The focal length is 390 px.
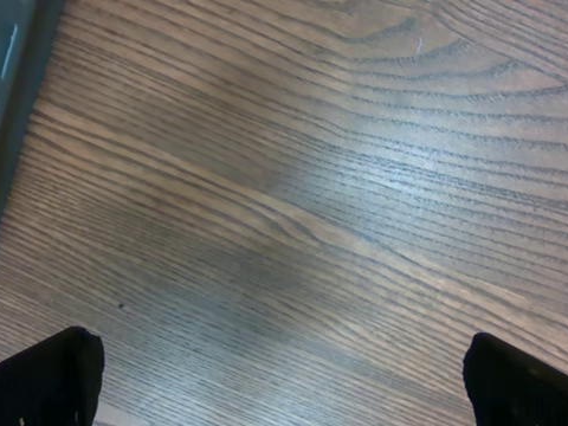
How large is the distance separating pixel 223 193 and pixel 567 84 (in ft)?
0.665

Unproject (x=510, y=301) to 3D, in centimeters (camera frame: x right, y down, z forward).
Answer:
(13.5, 5.2, 22.8)

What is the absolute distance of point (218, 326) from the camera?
0.233 meters

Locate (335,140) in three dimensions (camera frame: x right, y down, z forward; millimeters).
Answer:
(29, -41, 219)

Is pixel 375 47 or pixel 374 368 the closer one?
pixel 375 47

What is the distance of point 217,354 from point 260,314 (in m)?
0.038

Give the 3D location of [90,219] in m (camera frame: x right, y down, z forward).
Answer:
(-0.115, 0.004, 0.226)

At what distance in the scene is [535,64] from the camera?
213 millimetres

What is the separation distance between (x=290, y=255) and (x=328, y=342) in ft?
0.193

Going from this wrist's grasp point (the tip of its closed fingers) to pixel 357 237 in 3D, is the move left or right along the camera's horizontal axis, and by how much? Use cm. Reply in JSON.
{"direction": "right", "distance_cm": 4.5}

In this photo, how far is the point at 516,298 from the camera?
0.228 m

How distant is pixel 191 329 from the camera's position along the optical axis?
0.766ft

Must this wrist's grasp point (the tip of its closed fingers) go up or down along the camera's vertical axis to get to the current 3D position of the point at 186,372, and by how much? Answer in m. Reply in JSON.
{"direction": "down", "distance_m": 0.065}

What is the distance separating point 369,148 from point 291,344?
4.95 inches

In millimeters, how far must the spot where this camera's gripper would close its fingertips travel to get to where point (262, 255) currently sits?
133

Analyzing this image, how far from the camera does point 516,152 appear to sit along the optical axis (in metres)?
0.219

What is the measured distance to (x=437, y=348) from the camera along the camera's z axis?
232 mm

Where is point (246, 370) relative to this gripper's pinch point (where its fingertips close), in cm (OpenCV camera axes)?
(-2.1, 6.3, 14.1)

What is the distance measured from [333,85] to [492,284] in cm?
14.9

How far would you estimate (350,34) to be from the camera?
8.38 inches

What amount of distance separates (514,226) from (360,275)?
9.3 centimetres

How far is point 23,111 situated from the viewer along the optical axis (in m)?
0.208

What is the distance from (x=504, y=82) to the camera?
0.215m

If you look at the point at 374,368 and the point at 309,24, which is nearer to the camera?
the point at 309,24
